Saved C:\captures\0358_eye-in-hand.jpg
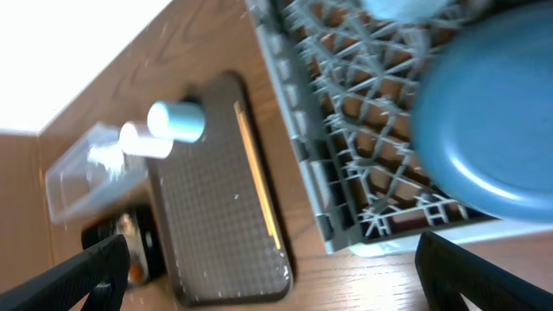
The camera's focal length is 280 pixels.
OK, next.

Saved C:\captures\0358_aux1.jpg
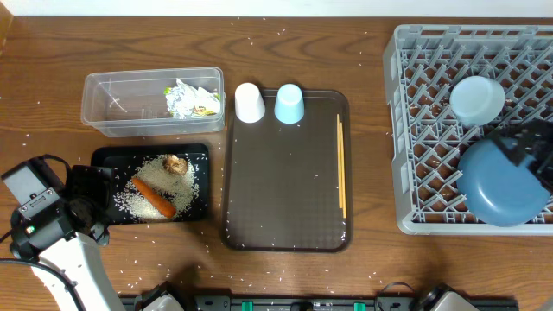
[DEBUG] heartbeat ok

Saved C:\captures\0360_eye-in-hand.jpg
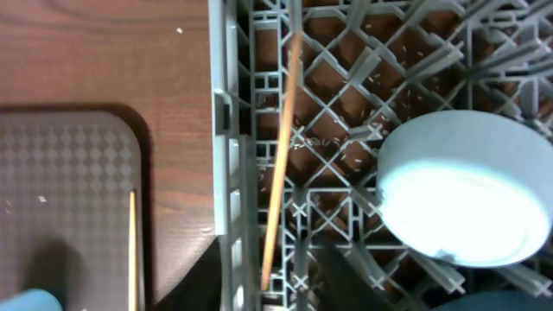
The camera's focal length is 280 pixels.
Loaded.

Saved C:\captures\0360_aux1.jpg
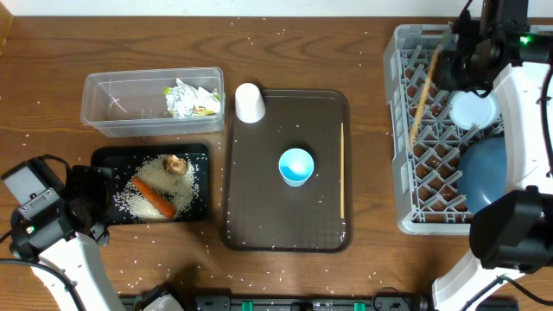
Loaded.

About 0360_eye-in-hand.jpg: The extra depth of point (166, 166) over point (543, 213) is 14.3 centimetres.
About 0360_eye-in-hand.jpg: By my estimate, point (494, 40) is 25.3 centimetres from the camera.
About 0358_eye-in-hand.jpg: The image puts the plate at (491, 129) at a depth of 23.4 centimetres.
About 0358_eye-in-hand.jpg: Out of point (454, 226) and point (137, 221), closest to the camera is point (454, 226).
